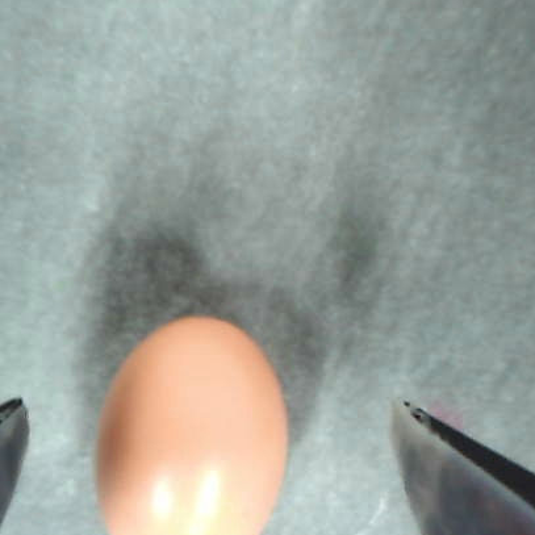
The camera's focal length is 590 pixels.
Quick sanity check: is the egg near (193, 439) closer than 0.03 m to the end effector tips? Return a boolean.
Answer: True
